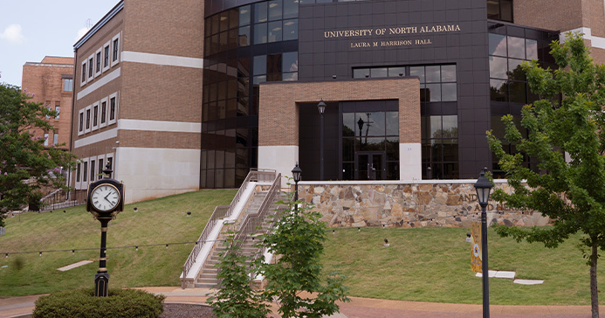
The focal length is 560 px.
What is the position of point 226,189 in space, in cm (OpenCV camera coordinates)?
(-557, 220, 4383)

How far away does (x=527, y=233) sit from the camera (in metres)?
12.3

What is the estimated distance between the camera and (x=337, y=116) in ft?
122

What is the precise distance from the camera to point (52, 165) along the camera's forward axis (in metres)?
27.2

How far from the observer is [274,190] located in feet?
100

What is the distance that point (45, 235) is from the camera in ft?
119

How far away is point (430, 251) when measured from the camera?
81.3 ft

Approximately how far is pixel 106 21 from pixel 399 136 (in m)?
31.0

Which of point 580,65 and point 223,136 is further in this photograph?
point 223,136

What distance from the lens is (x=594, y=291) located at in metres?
11.6

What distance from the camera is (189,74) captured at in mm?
46768

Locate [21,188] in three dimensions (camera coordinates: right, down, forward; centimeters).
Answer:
(-1185, 117, 2589)

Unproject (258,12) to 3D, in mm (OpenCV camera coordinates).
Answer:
(-3295, -11385, 43720)

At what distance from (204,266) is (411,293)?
9.18 meters

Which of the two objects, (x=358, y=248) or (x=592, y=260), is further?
(x=358, y=248)

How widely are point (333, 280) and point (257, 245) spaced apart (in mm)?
1326

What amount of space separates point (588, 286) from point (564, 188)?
9.41 metres

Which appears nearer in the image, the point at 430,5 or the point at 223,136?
the point at 430,5

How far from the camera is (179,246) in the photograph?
28622 millimetres

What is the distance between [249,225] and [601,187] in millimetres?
17709

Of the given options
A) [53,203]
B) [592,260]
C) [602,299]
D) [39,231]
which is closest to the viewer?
[592,260]

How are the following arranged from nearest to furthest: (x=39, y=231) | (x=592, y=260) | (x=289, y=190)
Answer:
(x=592, y=260)
(x=289, y=190)
(x=39, y=231)

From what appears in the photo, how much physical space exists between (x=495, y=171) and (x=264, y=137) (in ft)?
48.7
